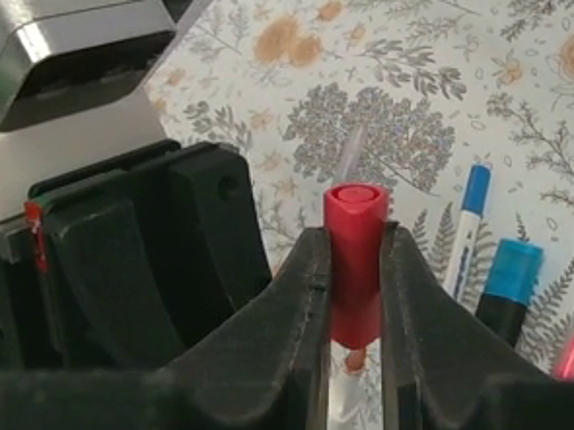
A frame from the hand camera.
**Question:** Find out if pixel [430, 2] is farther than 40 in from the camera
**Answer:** nope

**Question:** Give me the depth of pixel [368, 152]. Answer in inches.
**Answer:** That's 20.5 in.

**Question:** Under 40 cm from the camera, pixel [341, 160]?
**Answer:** nope

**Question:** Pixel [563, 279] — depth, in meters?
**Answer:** Close to 0.398 m.

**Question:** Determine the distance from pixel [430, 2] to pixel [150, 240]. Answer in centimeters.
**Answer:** About 37.6 cm, straight-line.

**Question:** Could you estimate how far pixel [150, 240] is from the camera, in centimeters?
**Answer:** Around 22.8 cm.

